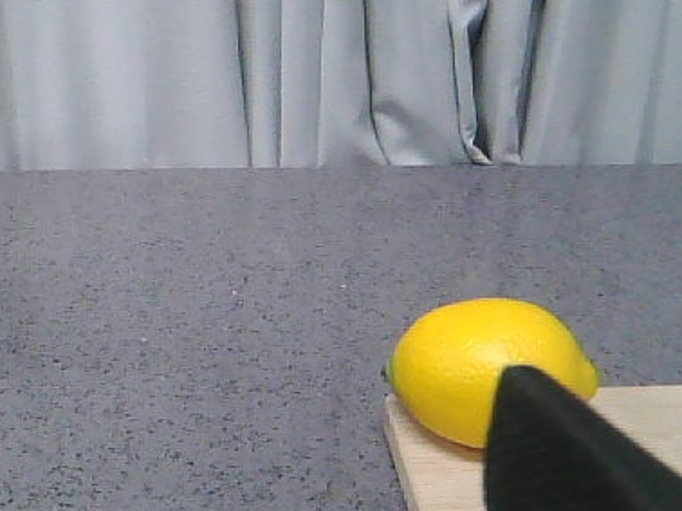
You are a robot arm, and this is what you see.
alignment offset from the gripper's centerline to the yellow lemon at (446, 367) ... Right 9.2 centimeters, down 14.6 centimeters
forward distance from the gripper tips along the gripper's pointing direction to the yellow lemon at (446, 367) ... 23.7 centimeters
